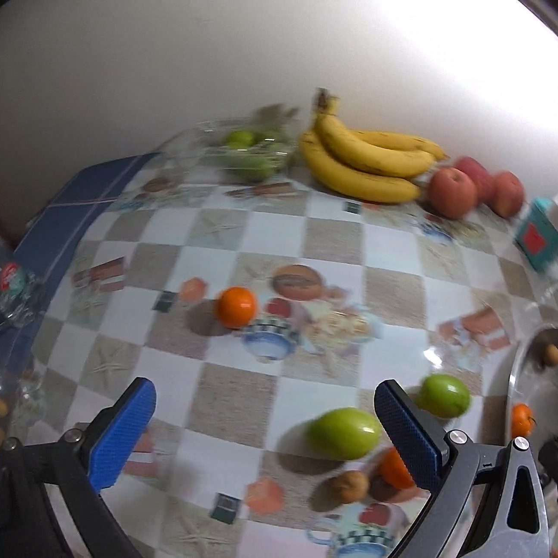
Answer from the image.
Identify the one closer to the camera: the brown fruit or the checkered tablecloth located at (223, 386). The brown fruit
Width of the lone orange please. 1.3 in
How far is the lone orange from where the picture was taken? 8.3 in
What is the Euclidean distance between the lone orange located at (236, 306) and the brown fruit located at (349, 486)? 6.4 in
